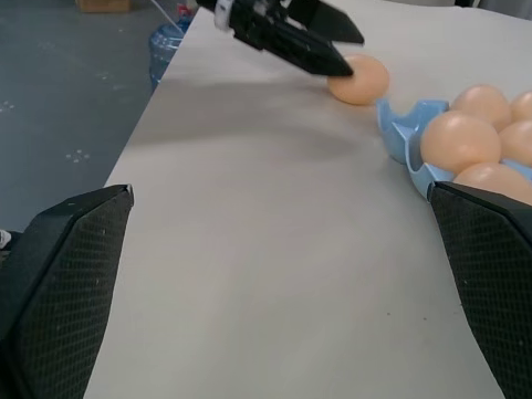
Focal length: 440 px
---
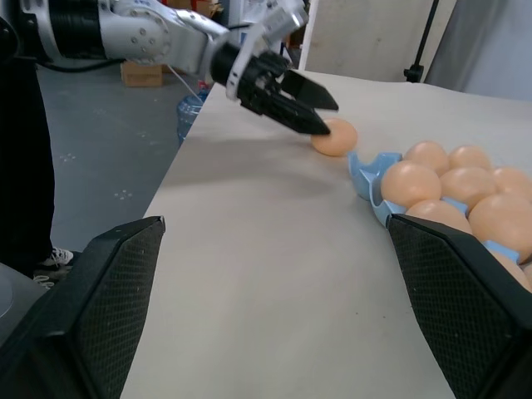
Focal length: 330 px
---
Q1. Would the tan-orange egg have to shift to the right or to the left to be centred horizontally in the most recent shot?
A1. left

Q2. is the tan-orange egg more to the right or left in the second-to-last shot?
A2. right

